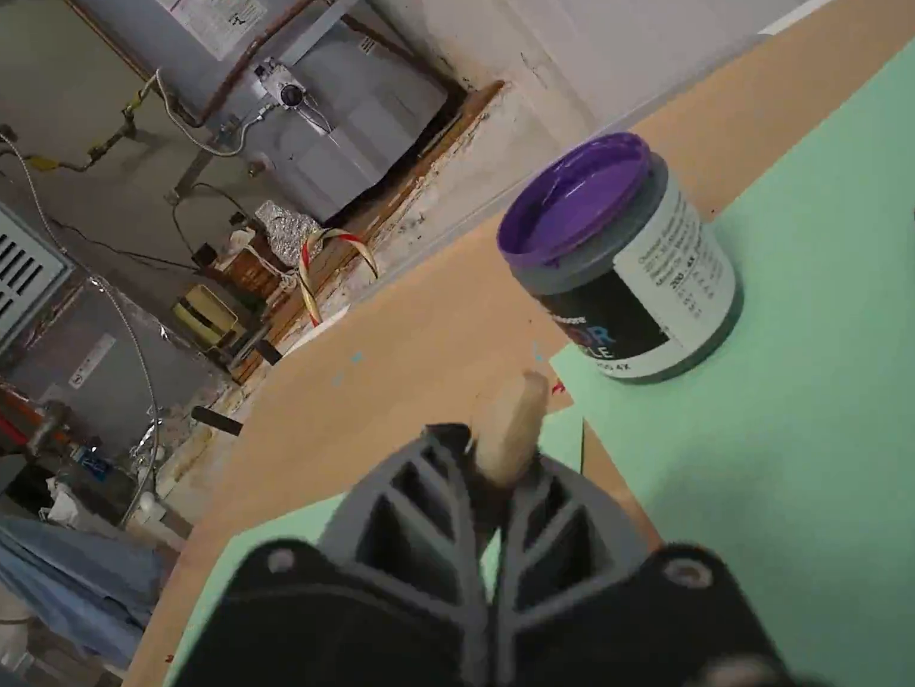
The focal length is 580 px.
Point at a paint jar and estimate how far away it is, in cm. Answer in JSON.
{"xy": [601, 235], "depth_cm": 19.4}
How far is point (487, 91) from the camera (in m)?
1.76
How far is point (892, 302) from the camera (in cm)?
18.2
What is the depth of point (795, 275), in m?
0.22
